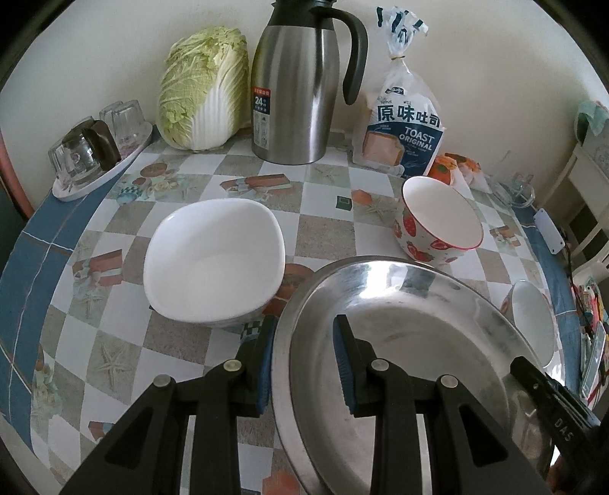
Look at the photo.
Who is nearer to the camera, the spot at pixel [366, 176] or the square white bowl at [213, 263]?
Answer: square white bowl at [213, 263]
camera to the steel thermos jug at [301, 84] distance pls
(Unit: m) Roughly is fine. Digits only.
Answer: 0.24
How far does the square white bowl at [213, 263] sit from the toast bag at [404, 130] (m)? Roughly is fine. Digits only.
Answer: 0.31
Which one is closer up, the spot at pixel [176, 259] or the toast bag at [404, 130]?
Answer: spot at pixel [176, 259]
Would you say the cabbage at [202, 88] lies more than 0.5 meters from where the camera is? Yes or no?
Answer: No
Camera-to-spot at pixel [479, 298] range (m)? Roughly is fine. Digits only.
Answer: 0.18
Is the strawberry bowl at [438, 225] less than 0.35 meters away from where the picture was taken? Yes or no?
Answer: Yes
